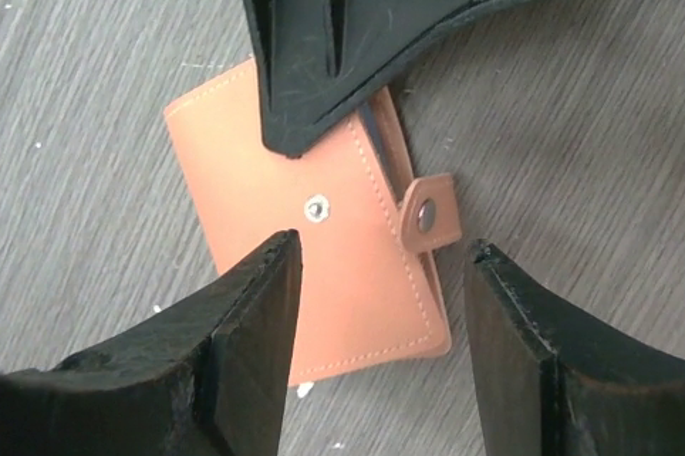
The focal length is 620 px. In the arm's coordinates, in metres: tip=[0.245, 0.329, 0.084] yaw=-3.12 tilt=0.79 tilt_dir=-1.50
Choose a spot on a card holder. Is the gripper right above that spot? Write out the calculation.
Card holder: pixel (371, 213)
Spot straight below the gripper: (388, 225)
Error right in the image ≈ -0.006 m
Error up in the image ≈ 0.004 m
Image right, in the arm's axes = (cos(yaw), sin(yaw)) = (cos(-3.12), sin(-3.12)) = (-1.000, -0.022)
Image up, in the arm's axes = (-sin(yaw), cos(yaw)) = (0.022, -1.000)
Move = error right · image right + error up · image up = -0.006 · (-1.000, -0.022) + 0.004 · (0.022, -1.000) = (0.006, -0.004) m
Goal = tip + move = (0.245, 0.329) + (0.006, -0.004) = (0.251, 0.325) m
Distance to move = √(0.006² + (-0.004)²) = 0.007 m
Lined up (within 0.02 m)? 0.007 < 0.02, so yes
